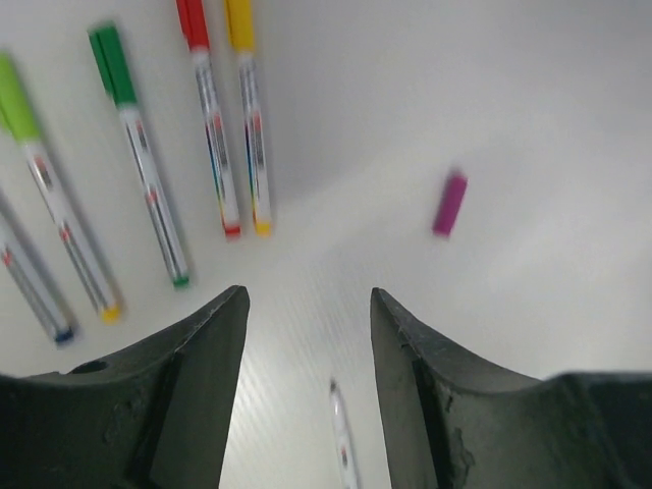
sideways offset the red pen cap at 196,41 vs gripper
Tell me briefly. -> 7.0cm to the left, more or less.
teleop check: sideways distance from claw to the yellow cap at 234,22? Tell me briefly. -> About 5.2cm to the left.
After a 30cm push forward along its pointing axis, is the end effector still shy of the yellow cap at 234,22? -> No.
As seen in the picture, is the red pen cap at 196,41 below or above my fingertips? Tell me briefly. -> The red pen cap at 196,41 appears above the fingertips in the picture.
